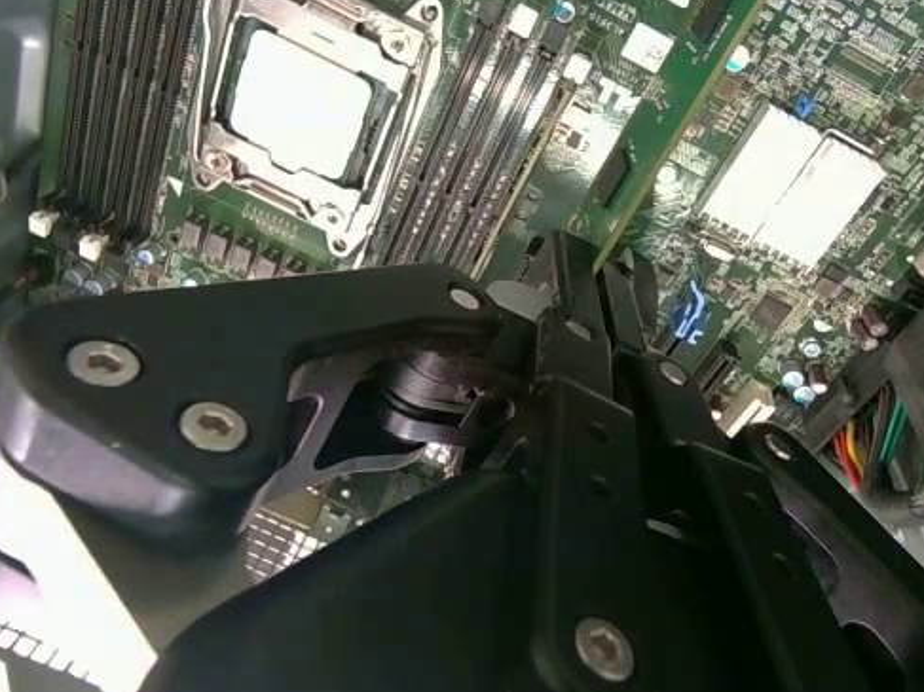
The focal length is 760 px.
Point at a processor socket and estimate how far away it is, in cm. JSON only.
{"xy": [300, 99], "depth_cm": 25.3}
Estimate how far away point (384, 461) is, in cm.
11.1
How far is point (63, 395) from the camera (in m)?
0.068
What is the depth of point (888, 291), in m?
0.267
